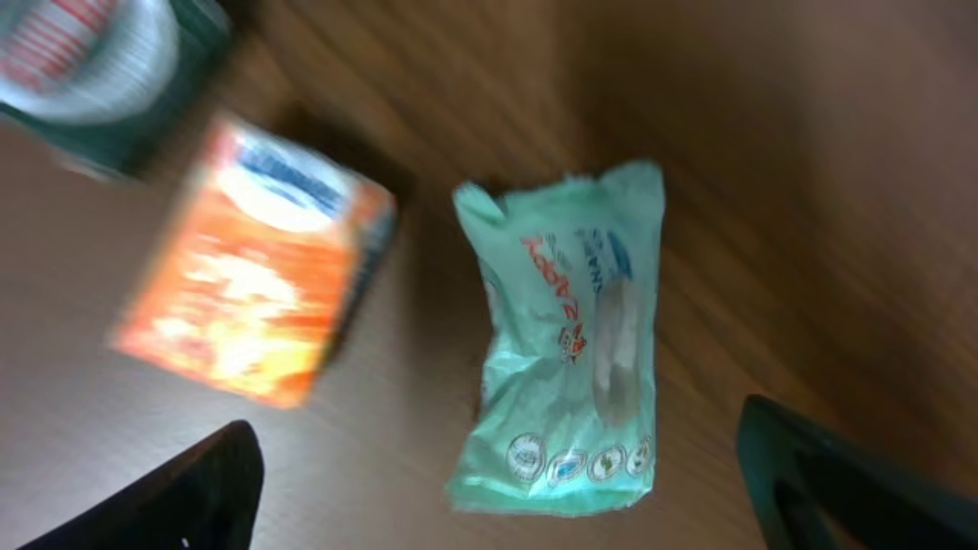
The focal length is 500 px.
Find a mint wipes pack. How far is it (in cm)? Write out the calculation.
Location: (558, 456)
Opposite edges: (552, 513), (559, 183)
Size in the image = √((559 − 552)² + (513 − 183)²) = 330 px
Physical size ≈ 10.6 cm
Distance = focal length × physical size ÷ size in the image = 500 × 10.6 ÷ 330 = 16.1 cm
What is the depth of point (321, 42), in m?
0.174
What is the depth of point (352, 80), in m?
0.175
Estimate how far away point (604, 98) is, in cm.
19.2
